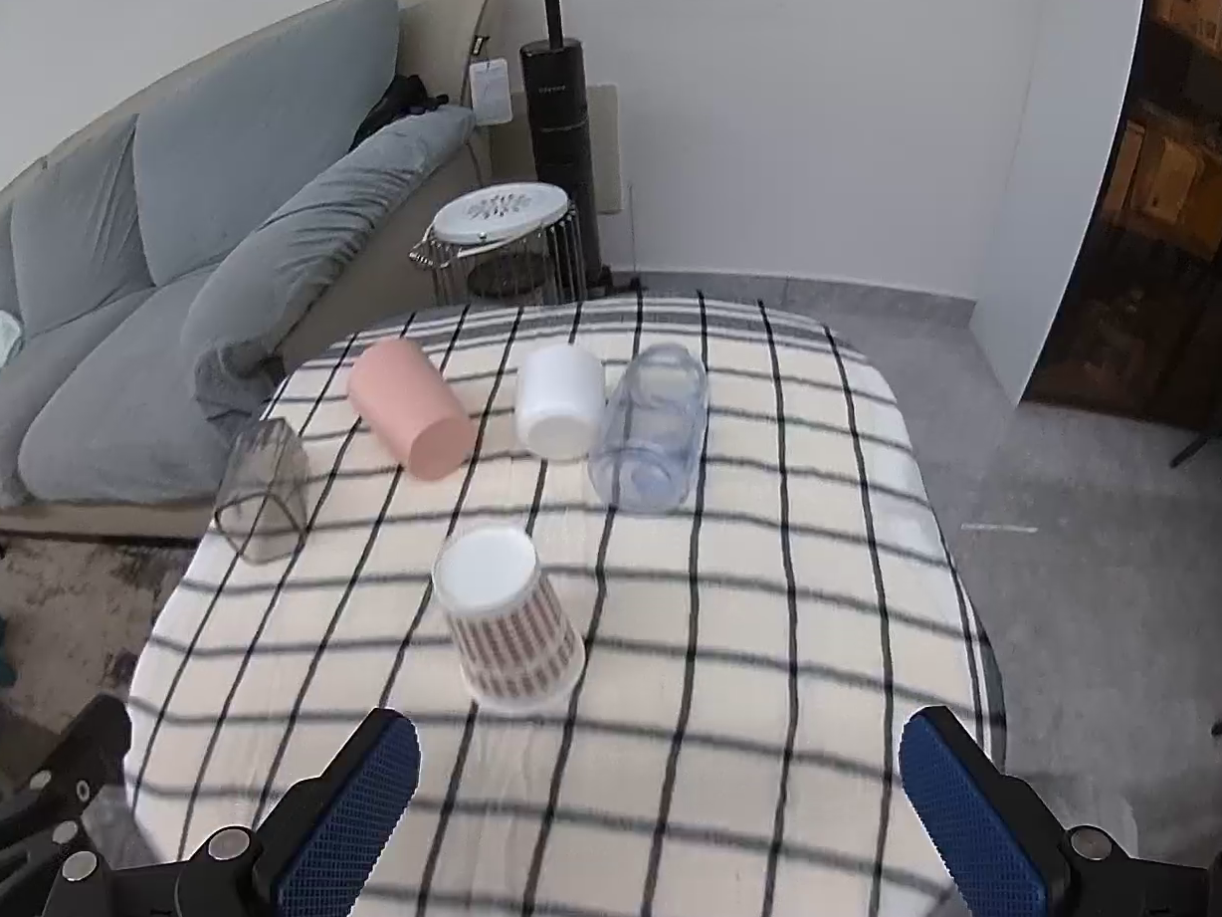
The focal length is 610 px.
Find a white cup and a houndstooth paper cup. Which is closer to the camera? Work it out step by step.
White cup: pixel (563, 377), depth ≈ 41.5 cm
Houndstooth paper cup: pixel (519, 647), depth ≈ 28.8 cm
Comparison: 28.8 < 41.5
Closer to the camera: houndstooth paper cup
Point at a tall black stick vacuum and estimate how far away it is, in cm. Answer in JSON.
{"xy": [552, 63], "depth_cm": 80.3}
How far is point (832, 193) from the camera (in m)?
1.216
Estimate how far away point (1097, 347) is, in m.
1.141
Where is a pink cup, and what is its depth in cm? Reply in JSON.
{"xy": [398, 390], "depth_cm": 41.4}
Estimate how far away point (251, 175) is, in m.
0.862
